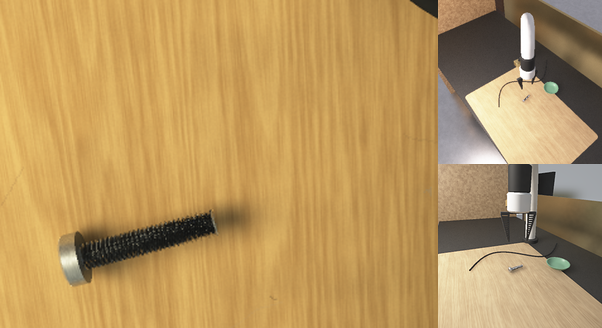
camera depth of the bolt at pixel <126, 245> (centimeters) ... 21
the surface at <198, 5> camera depth (centimeters) ... 20
the surface at <249, 101> distance from the bolt at pixel <126, 245> (centimeters) ... 7
depth of the surface at <436, 148> (centimeters) ... 22
spatial distance the surface at <436, 148> to the surface at <432, 98> (centimeters) ... 2
line length the surface at <333, 102> to the surface at <198, 5> (centimeters) ... 6
depth to the surface at <377, 112> (centimeters) ... 21
camera-to-surface at <432, 98> distance (centimeters) ... 22
